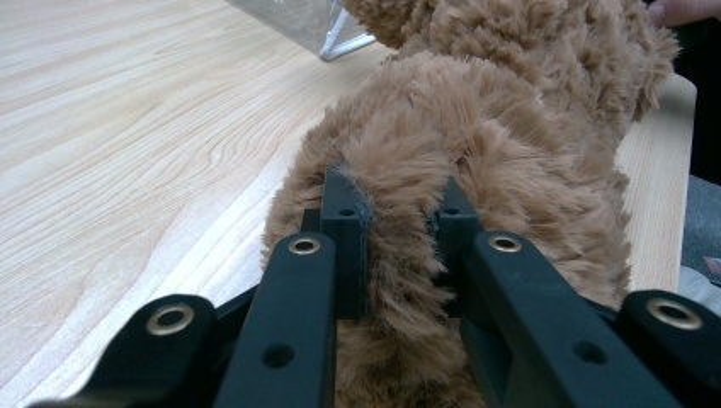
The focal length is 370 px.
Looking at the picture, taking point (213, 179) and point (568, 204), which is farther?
point (213, 179)

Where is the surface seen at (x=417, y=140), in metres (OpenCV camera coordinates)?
(0.016, -0.018, 0.103)

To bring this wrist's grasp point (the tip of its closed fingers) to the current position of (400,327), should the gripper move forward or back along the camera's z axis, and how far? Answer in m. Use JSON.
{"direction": "back", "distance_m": 0.021}

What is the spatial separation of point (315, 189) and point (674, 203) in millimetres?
285

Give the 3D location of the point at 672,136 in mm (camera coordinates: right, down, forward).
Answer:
(279, -61, 328)

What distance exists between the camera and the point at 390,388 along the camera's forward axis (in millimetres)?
96

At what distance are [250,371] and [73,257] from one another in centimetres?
18.8

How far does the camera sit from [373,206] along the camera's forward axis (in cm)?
9.2

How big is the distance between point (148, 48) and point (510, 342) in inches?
14.67

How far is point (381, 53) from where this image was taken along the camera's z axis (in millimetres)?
365

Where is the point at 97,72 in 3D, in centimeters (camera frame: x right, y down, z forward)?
(-20.9, -10.5, 29.1)

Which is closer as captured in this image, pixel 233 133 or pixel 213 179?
pixel 213 179

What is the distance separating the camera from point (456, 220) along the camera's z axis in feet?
0.274

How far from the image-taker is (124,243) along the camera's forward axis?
19.4 centimetres

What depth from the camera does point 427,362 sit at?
3.56 inches

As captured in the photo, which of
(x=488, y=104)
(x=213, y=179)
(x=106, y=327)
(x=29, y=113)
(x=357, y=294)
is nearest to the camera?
(x=357, y=294)

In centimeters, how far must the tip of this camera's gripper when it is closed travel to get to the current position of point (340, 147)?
2.0

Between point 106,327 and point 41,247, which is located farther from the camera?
point 41,247

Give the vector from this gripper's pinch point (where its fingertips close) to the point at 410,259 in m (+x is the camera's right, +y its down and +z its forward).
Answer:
(0.007, 0.018, -0.020)

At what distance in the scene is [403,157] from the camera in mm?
101

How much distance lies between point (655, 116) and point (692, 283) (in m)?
0.156

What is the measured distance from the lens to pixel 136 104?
270 millimetres

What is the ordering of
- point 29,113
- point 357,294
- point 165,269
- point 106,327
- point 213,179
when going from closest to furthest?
point 357,294 → point 106,327 → point 165,269 → point 213,179 → point 29,113

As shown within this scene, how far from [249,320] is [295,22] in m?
0.371

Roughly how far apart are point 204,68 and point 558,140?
0.963 feet

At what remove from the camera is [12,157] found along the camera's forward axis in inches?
8.80

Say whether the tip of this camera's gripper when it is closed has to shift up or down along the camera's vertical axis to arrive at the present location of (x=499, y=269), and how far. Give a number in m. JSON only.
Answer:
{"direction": "down", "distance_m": 0.017}
